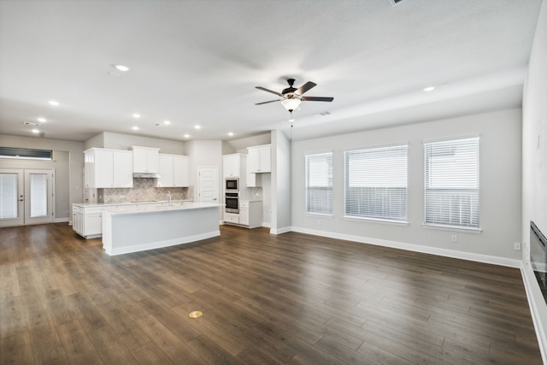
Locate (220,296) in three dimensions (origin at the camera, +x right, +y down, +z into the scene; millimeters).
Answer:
(-670, 1449, 3195)

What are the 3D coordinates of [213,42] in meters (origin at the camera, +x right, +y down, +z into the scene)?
(-0.63, -1.47, 2.62)

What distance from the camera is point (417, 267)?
13.9 ft

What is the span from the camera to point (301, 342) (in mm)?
2266

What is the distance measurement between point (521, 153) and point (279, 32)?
4.52m

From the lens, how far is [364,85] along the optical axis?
3738mm

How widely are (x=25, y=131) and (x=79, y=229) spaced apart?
334 cm

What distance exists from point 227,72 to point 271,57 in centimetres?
70

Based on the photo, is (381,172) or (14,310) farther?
(381,172)

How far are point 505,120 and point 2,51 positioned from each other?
7.17m

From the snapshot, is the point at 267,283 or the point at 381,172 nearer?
the point at 267,283

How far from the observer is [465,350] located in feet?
7.05

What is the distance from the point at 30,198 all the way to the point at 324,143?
32.5 ft

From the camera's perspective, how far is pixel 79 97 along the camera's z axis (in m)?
4.26

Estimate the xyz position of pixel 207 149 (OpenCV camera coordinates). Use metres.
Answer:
(-2.32, -1.17, 8.77)

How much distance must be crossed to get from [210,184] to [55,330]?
252 inches

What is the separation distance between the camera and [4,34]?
2.45 m

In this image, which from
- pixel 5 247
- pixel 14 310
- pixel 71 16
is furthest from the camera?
pixel 5 247

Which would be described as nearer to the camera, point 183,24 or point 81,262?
point 183,24

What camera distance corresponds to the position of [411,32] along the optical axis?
242 cm

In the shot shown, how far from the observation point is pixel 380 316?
2.70 meters

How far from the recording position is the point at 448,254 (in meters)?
4.86

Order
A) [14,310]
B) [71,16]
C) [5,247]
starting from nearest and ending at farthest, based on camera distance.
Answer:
[71,16] < [14,310] < [5,247]
